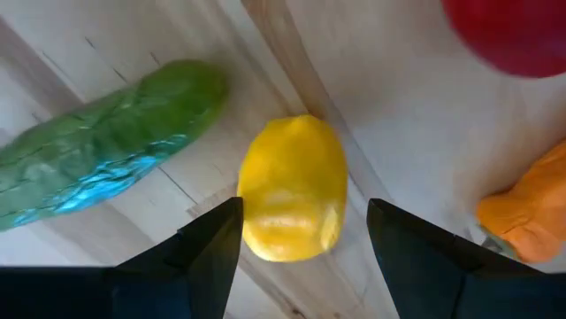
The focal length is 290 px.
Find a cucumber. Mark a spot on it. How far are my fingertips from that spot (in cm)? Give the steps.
Where the fingertips would meet: pixel (311, 212), depth ≈ 11.0 cm
Cucumber: pixel (102, 141), depth ≈ 10.6 cm
Ahead = object depth - fingertip depth = 10.6 - 11.0 = -0.4 cm
Right of the fingertips ≈ -7.8 cm
Down from the fingertips ≈ -2.7 cm
Straight-line distance = √(ahead² + right² + down²) = √((-0.4)² + (-7.8)² + (-2.7)²) = 8.3 cm
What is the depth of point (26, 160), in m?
0.113
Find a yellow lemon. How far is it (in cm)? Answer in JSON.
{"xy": [294, 188], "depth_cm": 10.3}
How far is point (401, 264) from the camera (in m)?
0.083
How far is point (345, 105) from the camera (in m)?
0.136
